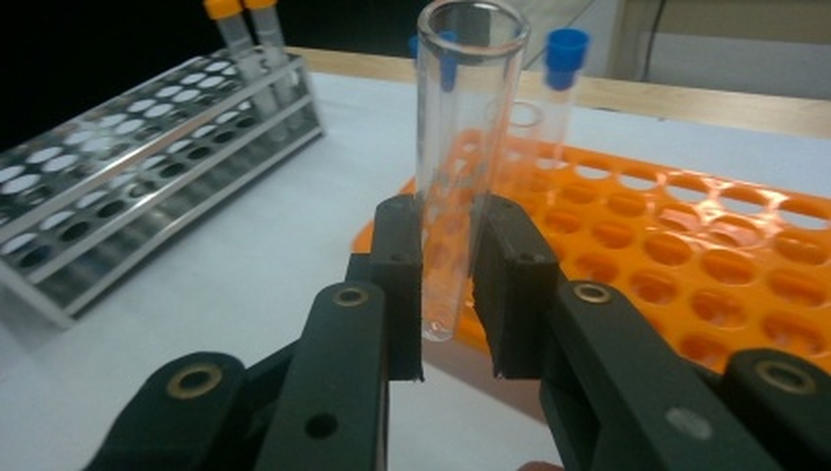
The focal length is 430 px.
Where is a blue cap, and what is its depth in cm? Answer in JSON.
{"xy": [567, 46], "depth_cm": 16.4}
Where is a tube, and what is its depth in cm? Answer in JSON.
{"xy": [469, 20], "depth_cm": 6.8}
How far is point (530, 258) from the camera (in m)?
0.078
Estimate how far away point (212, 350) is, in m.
0.236
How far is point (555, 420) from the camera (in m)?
0.076
